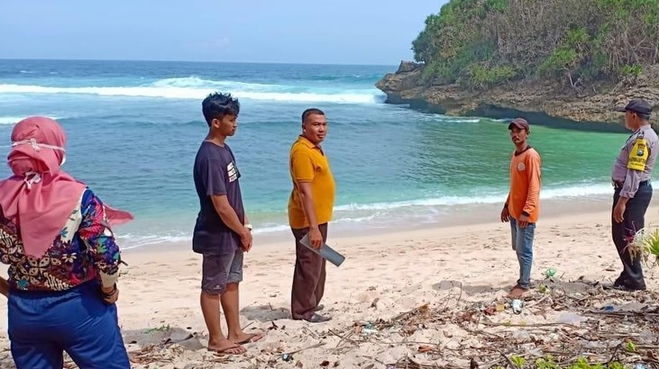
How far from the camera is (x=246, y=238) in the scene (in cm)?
398

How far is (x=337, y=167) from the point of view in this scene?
16.9 m

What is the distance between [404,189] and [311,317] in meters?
9.23

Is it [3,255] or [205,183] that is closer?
[3,255]

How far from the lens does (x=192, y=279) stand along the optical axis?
742 centimetres

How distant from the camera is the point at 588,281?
5.70 m

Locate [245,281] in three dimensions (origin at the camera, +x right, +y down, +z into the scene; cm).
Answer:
(-99, 114, 703)

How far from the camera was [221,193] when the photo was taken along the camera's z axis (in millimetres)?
3771

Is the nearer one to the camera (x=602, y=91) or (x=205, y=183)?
(x=205, y=183)

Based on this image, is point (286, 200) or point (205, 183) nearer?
point (205, 183)

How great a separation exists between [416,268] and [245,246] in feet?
11.8

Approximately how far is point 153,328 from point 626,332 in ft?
11.9

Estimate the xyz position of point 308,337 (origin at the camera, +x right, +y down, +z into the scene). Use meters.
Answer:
(-0.15, 1.12, 4.36)

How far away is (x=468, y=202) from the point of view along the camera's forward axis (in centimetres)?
1241

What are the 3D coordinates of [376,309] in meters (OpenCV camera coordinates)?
(0.41, 1.10, 5.23)

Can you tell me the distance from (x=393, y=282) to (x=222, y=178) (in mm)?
3259

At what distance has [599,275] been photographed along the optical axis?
5.94 meters

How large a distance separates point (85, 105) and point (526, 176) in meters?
34.1

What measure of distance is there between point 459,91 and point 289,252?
29715 millimetres

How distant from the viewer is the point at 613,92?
2699cm

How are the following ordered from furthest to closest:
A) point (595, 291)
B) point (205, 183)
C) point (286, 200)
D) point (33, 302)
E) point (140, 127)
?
1. point (140, 127)
2. point (286, 200)
3. point (595, 291)
4. point (205, 183)
5. point (33, 302)

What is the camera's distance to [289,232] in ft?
32.7

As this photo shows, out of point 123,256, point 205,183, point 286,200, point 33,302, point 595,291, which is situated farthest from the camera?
point 286,200
